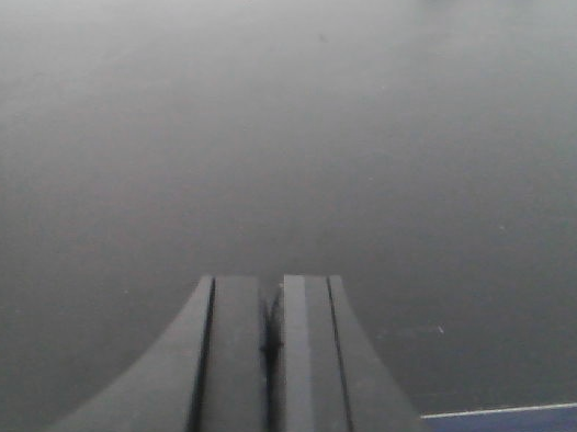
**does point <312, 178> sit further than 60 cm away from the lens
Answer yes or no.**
no

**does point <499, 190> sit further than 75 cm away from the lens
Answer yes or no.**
no

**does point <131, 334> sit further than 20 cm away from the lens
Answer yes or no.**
yes

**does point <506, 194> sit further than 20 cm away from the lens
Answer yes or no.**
yes

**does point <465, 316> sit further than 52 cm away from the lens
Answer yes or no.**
no

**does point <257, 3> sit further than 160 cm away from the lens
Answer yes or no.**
no

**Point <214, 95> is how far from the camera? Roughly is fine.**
48 cm

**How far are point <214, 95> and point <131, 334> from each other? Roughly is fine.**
26 cm

